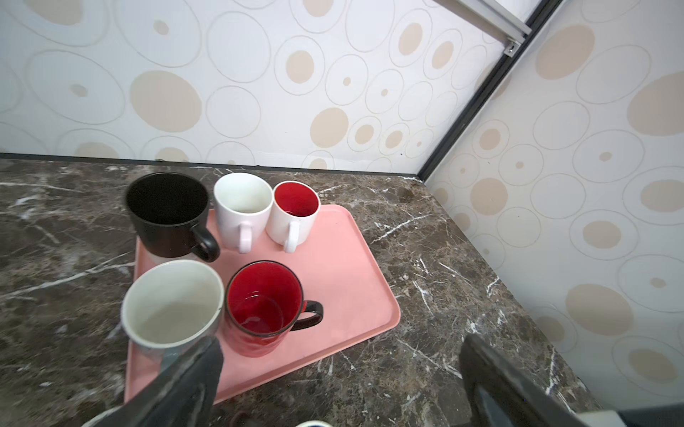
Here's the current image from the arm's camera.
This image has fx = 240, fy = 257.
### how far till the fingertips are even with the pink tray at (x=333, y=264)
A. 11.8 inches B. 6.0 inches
A

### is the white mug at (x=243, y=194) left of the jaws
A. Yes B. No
A

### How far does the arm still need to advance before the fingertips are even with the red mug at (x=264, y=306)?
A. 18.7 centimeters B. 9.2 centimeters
A

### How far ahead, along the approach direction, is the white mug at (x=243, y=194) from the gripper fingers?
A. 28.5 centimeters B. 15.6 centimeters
A

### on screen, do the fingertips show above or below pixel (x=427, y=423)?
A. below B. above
B

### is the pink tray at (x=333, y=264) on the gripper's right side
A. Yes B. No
B

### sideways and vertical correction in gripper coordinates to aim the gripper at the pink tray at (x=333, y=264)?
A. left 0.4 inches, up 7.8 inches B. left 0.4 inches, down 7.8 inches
B

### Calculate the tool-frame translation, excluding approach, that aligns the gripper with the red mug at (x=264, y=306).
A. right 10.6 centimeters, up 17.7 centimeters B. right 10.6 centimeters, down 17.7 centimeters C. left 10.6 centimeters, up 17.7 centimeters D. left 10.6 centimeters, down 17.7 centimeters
D

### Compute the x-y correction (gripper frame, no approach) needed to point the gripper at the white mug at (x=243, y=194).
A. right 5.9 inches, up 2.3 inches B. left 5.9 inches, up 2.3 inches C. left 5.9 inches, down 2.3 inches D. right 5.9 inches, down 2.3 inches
C

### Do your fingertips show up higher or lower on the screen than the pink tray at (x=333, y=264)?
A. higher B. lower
B

